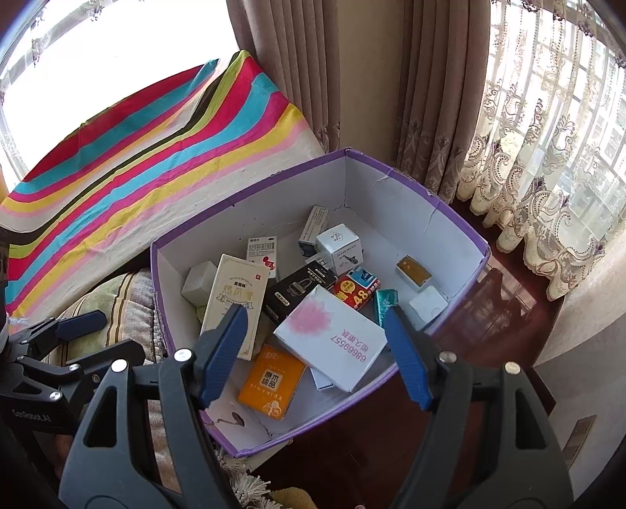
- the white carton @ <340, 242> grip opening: 4.3 centimeters
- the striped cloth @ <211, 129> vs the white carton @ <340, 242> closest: The white carton
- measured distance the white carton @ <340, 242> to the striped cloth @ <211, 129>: 37.5 centimeters
